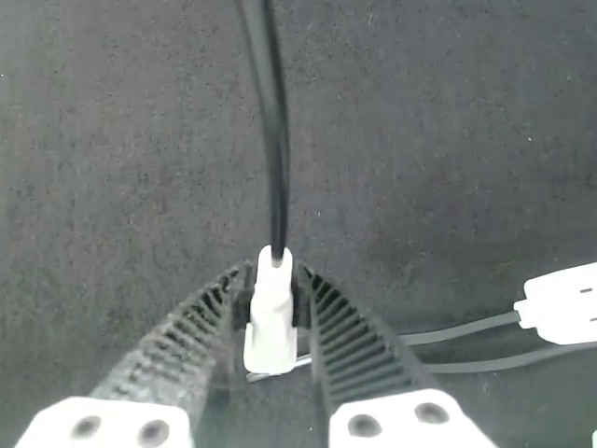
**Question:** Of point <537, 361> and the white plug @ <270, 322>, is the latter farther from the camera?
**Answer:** nope

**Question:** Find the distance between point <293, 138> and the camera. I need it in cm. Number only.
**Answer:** 21.7

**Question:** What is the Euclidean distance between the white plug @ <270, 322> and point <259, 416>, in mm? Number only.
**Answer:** 100

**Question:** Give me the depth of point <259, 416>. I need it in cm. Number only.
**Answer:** 19.8

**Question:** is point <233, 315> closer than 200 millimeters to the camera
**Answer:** yep

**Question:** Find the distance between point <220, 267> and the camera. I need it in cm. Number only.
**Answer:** 21.1

